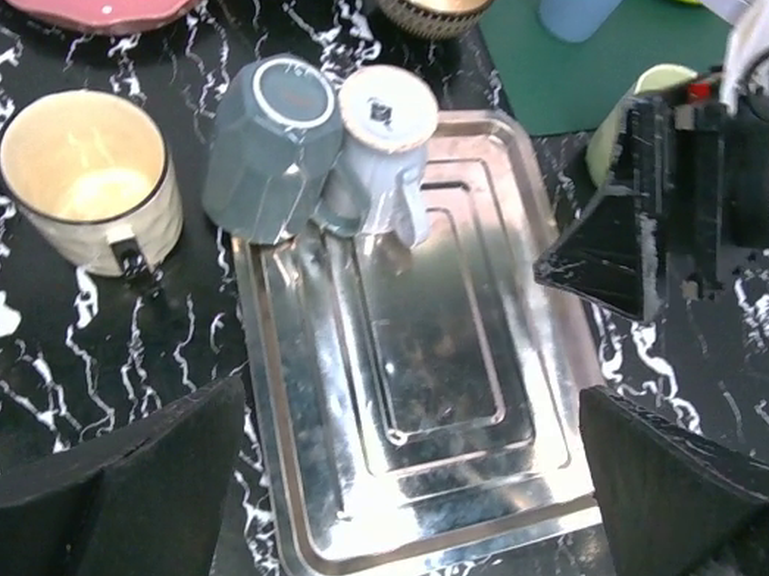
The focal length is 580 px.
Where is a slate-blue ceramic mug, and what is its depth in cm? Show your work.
Position in the image: (277, 135)
Opposite edges: (215, 123), (328, 176)
Apparent span = sqrt((328 - 215)**2 + (176 - 123)**2) = 125 px
Actual span ~ 7.3 cm
Depth = focal length * actual span / apparent span = 580 * 7.3 / 125 = 33.9 cm
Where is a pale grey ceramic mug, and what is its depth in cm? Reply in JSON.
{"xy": [384, 150], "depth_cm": 36.1}
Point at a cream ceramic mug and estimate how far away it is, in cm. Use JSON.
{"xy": [90, 172], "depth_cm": 38.7}
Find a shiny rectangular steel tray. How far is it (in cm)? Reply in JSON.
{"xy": [435, 348], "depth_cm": 42.9}
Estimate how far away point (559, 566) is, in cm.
40.3
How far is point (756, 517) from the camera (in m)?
0.07
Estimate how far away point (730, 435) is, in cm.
47.2
